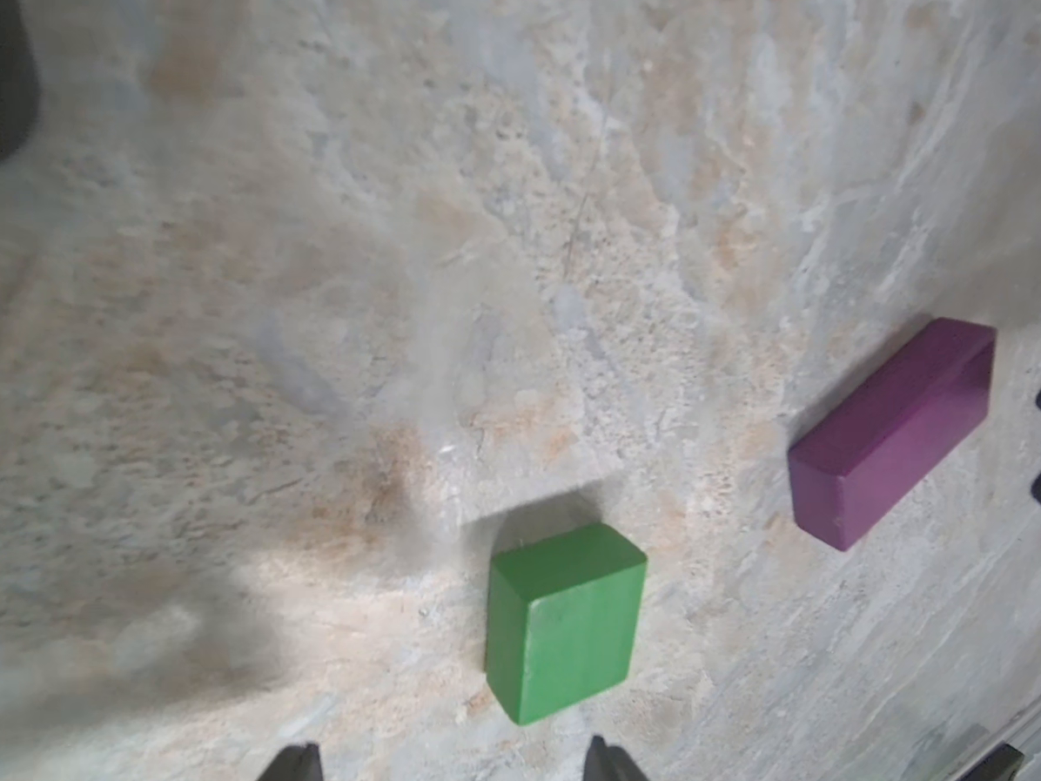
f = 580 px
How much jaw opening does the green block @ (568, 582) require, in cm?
3.0 cm
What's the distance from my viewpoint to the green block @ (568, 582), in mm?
108 mm
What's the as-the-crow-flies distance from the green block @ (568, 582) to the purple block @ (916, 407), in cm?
10.4 cm
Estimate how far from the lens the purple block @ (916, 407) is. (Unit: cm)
14.3 cm
